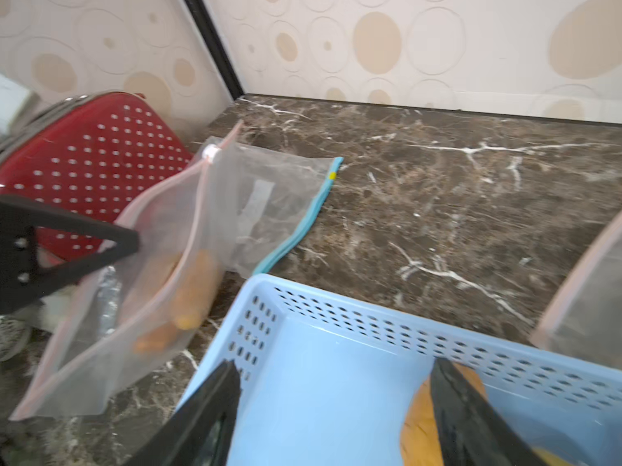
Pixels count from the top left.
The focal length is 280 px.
> To bring the camera into contact with one of the potato at <417, 420> or the blue zip at <281, 203>, which needs more travel?
The blue zip
> From the viewpoint of someone looking out from the camera, is the potato at <417, 420> on their right or left?
Right
> If this photo were printed on thin paper and viewed from the printed side, on which side would the potato at <417, 420> be: left or right?
Right
> If you index the photo as a matrix with rows counted from the top, does the blue zip at <281, 203> sit in a later row than the potato at <417, 420>?
No
